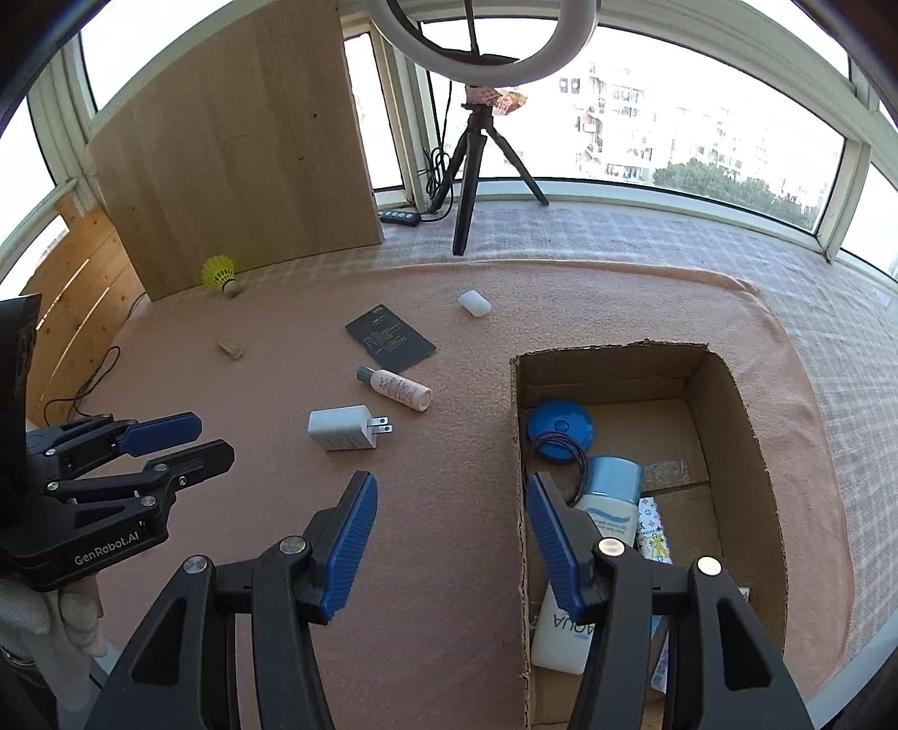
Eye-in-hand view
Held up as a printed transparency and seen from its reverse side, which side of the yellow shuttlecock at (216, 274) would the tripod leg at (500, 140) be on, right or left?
left
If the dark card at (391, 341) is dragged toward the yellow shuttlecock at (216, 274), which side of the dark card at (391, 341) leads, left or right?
left
